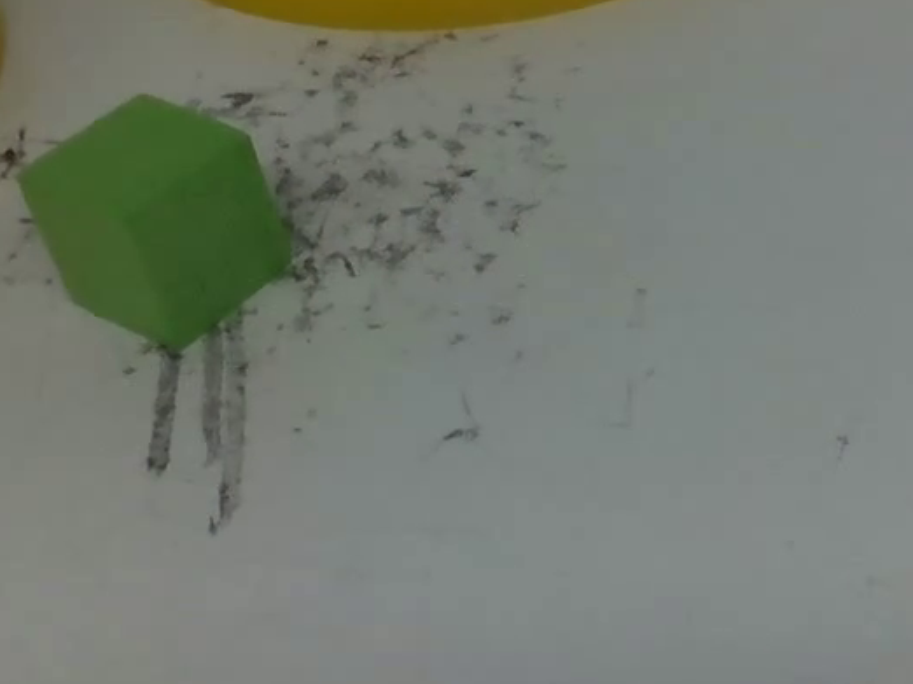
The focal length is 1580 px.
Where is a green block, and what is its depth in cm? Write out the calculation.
Pixel: (163, 231)
Endpoints: (96, 121), (224, 317)
Size in the image = sqrt((224 - 96)**2 + (317 - 121)**2) = 234 px
Actual size ~ 4.7 cm
Depth = focal length * actual size / size in the image = 1580 * 4.7 / 234 = 31.7 cm
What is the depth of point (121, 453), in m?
0.305
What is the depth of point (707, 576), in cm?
27.0
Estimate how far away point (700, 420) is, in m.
0.297
